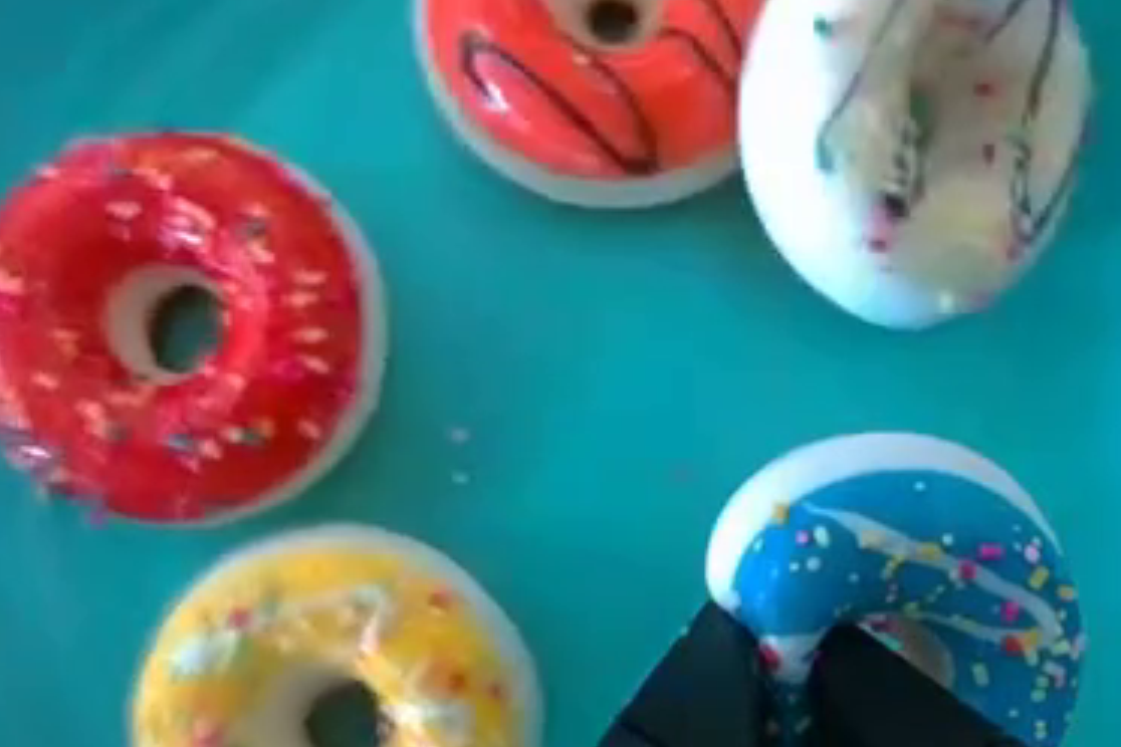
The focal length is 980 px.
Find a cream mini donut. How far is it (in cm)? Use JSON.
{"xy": [917, 88], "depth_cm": 10.7}
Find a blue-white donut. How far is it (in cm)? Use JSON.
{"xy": [884, 531], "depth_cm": 9.9}
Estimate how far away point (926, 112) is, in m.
0.11
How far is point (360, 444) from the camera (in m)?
0.13
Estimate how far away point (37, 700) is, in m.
0.12
